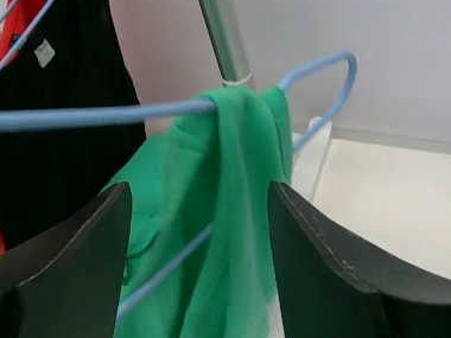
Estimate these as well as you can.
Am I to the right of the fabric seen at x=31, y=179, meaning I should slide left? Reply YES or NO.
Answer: YES
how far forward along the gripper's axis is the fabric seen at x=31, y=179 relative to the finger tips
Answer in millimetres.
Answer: 142 mm
